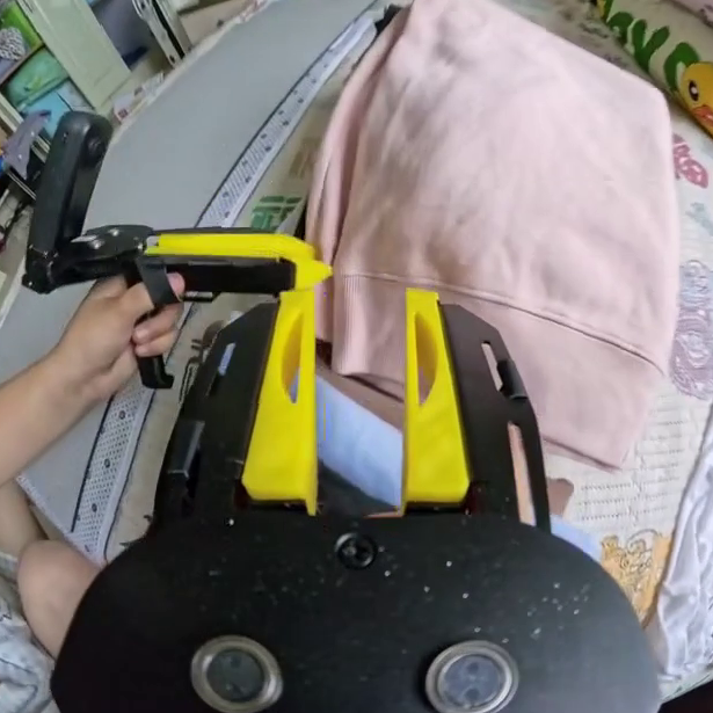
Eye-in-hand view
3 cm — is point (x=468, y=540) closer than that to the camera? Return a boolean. False
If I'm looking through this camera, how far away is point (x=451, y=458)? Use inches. ~2.7 in
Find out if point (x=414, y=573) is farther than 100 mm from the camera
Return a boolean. False
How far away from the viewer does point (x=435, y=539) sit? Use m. ~0.052 m
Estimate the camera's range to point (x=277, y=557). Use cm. ~5.0 cm
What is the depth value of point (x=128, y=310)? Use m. ~0.163 m
